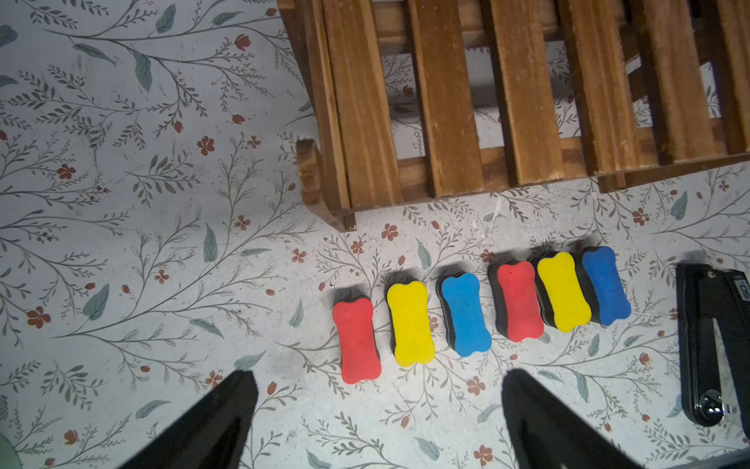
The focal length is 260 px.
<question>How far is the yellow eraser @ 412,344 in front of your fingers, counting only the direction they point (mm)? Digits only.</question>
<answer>109</answer>
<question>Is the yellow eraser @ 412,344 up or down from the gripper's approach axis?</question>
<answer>down</answer>
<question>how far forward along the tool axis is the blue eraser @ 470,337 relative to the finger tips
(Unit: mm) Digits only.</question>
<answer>115</answer>
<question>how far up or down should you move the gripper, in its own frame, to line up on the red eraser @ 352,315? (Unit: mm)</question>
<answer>down by 80</answer>
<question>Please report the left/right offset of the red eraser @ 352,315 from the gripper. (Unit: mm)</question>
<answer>left by 19</answer>
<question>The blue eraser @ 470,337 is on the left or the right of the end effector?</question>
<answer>right</answer>
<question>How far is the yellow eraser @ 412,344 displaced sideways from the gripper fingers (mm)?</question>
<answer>right by 35</answer>
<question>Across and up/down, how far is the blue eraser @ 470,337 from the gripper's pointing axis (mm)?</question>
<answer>right by 89 and down by 103</answer>
